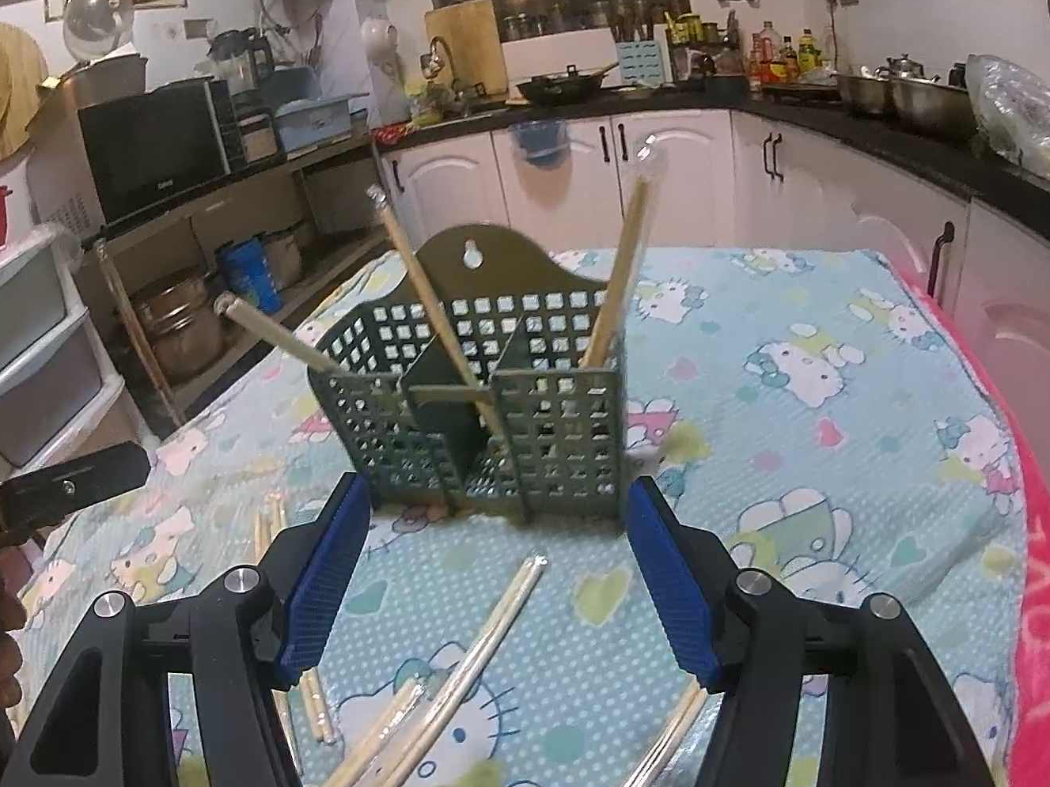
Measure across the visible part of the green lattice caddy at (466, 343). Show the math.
Real size ≈ 17.2 cm
Opposite edges: (465, 226), (468, 508)
Apparent size = √((468 − 465)² + (508 − 226)²) = 282 px
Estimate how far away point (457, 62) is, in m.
1.832
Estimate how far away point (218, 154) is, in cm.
95.8
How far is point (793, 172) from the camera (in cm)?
90.0
